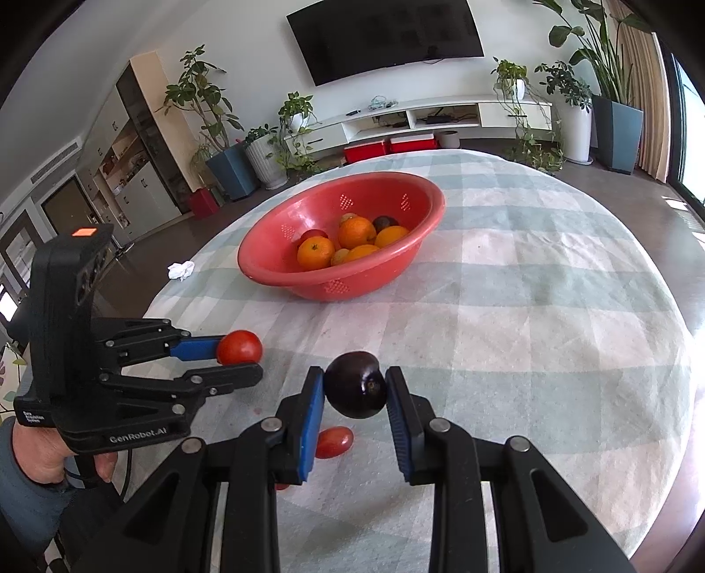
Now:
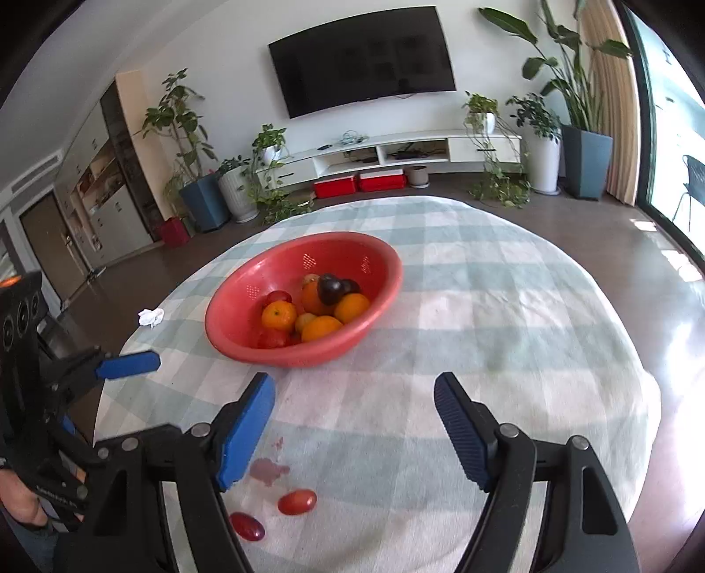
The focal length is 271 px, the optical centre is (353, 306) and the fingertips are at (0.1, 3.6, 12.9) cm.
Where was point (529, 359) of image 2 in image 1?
[576, 297]
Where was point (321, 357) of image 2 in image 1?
[359, 281]
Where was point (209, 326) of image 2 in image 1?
[243, 260]
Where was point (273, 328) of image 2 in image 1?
[310, 262]
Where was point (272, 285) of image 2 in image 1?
[307, 224]
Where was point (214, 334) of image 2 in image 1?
[248, 267]
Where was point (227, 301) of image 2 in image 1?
[262, 235]
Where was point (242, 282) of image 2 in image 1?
[276, 221]
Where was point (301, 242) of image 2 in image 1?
[337, 183]
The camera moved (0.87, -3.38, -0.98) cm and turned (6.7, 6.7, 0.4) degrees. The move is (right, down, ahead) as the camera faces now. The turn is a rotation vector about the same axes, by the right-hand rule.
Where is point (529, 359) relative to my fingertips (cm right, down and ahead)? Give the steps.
Match in image 1: (576, 297)
Lens distortion: too large to triangulate
Depth ≈ 19.0 cm
Right of the camera ≈ 14.9 cm
Down from the camera ≈ 4.5 cm
From the fingertips = (right, down, depth) - fingertips = (14.9, 4.5, 19.0) - (0.1, 3.6, 12.9) = (14.8, 0.9, 6.1) cm
Between the fingers? no
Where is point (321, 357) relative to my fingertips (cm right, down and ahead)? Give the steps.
Match in image 1: (359, 281)
Lens distortion: small
Corrected for the turn = (359, 281) rotated by (-6.7, -6.7, -0.4) degrees = (327, 313)
Parallax in y = 313 - 357 = -44 px
Pixels from centre = 313 - 306 = 7 px
Depth = (focal length × move down - pixels from centre × move ahead) / parallax = (271 × (-3.38) - 7 × (-0.98)) / (-44) = (-915.98 - (-6.86)) / (-44) = -909.12 / (-44) = 20.7 cm
Right of the camera = (x - centre x) × depth / focal length = (321 - 353) × 20.7 / 271 = -2.4 cm
Down from the camera = (y - centre y) × depth / focal length = (357 - 306) × 20.7 / 271 = 3.9 cm
From the fingertips = (right, down, depth) - fingertips = (-2.4, 3.9, 20.7) - (0.1, 3.6, 12.9) = (-2.5, 0.3, 7.8) cm
Between the fingers? no
